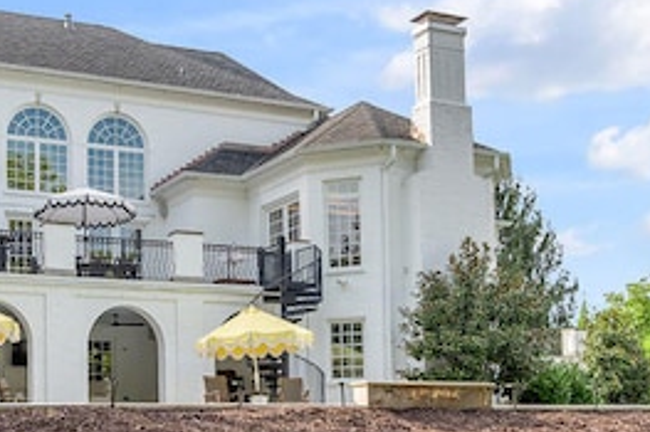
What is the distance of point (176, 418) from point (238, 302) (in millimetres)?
11666

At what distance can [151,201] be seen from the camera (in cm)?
2933

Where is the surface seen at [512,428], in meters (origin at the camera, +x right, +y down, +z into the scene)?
(2.50, 2.87, 15.58)

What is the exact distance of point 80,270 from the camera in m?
24.5

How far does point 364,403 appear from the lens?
15953 mm

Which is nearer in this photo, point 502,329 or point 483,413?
point 483,413

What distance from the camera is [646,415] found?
17352 millimetres

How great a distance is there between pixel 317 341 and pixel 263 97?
7812 mm

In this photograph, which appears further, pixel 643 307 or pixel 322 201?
pixel 643 307

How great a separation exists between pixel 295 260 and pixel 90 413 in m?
13.6

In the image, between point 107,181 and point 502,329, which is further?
point 107,181

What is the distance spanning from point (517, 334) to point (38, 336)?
9.80 meters

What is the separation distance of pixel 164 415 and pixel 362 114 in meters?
15.2

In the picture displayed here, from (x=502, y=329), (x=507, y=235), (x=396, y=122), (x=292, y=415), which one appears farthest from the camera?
(x=507, y=235)

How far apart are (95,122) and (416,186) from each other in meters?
8.38

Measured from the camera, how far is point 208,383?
834 inches

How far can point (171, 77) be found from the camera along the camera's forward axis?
100ft

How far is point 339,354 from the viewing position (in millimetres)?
26635

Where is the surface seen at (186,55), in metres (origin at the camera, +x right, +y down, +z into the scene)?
(-4.17, -4.80, 34.23)

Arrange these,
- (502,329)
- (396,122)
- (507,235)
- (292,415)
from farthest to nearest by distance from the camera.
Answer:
1. (507,235)
2. (396,122)
3. (502,329)
4. (292,415)

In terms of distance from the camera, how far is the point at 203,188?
2849 cm

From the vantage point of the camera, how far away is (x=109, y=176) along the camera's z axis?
95.0ft

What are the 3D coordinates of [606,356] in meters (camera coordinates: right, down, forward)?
(8.38, 4.27, 35.29)
